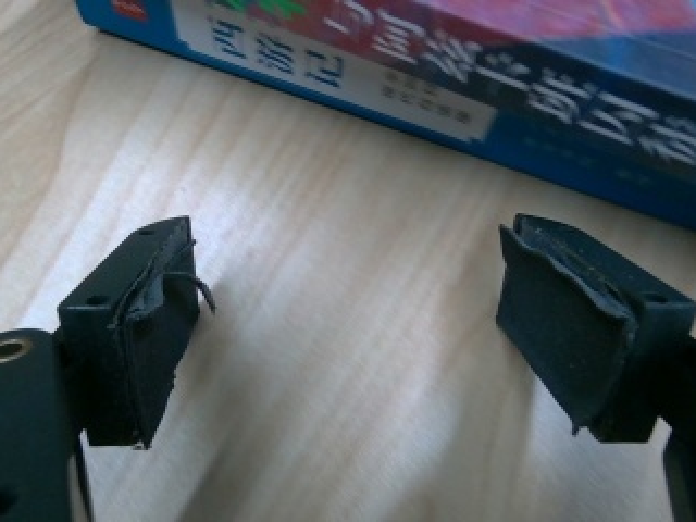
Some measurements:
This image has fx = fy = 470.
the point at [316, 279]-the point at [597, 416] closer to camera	point at [597, 416]
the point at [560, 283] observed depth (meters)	0.080
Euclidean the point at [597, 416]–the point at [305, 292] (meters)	0.059
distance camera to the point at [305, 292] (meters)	0.105
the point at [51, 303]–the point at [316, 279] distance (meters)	0.059
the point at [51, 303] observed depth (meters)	0.100
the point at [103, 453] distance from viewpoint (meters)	0.087
